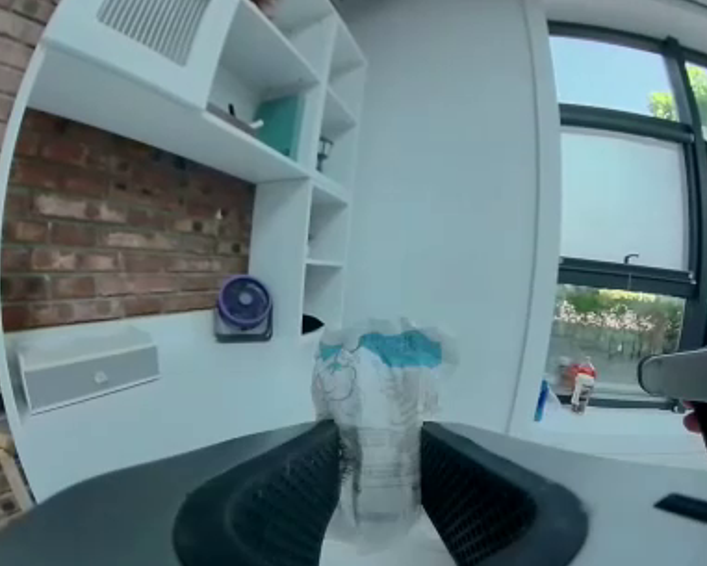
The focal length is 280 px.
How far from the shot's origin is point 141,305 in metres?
0.658

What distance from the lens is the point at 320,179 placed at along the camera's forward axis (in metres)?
0.851

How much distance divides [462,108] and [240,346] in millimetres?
1193

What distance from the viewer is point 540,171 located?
3.008 ft

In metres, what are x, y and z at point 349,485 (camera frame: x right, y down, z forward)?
(-0.003, 0.079, 0.095)

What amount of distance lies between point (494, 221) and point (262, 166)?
32.74 inches

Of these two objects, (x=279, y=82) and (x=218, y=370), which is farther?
(x=279, y=82)

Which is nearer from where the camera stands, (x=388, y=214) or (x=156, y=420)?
(x=156, y=420)

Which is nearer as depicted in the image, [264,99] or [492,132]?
[264,99]

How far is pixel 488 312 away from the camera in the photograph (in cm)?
99.1

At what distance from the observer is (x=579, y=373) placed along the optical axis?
1.028m

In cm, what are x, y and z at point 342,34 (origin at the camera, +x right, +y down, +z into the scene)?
(-5.9, -93.1, 84.7)

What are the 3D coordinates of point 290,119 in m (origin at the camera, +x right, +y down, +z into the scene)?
(-0.196, -0.492, 0.771)

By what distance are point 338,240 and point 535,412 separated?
3.561 feet

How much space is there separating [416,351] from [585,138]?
169.3 centimetres

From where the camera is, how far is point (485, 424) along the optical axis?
39.43 inches

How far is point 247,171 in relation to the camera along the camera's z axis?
781 millimetres

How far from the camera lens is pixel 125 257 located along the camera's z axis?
1.981ft

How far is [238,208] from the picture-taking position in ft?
3.096

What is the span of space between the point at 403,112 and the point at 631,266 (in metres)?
1.291

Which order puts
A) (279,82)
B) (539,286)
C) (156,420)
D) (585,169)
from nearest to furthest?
(156,420), (279,82), (539,286), (585,169)

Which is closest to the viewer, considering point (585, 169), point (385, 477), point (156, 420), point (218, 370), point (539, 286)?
point (385, 477)

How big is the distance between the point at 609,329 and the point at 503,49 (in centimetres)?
142.5
